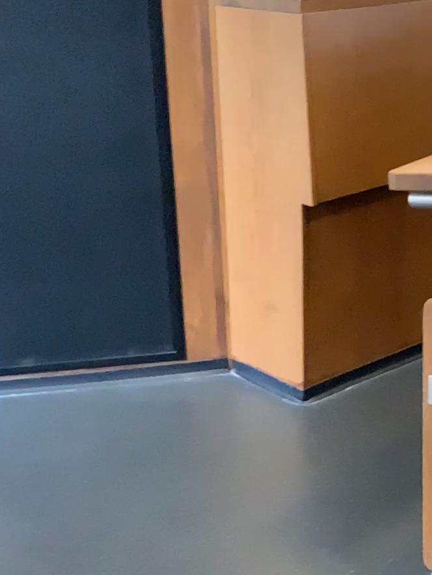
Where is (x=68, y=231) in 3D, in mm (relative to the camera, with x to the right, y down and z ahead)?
(-336, -125, 2459)

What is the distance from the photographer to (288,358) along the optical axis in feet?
7.99

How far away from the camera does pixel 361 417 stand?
2333 millimetres

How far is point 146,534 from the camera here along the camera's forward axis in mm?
1937

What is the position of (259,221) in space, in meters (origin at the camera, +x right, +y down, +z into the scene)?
(0.10, -0.15, 2.40)

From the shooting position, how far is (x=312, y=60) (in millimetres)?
2187

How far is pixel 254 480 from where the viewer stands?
210 centimetres

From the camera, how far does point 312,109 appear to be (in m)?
2.21

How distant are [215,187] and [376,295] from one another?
0.47 meters

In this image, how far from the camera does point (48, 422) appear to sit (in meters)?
2.39

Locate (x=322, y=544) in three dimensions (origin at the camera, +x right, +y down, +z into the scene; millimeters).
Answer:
(192, 467, 1868)

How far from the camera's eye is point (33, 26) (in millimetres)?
2299

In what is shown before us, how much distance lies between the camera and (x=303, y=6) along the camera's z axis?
2.19 metres
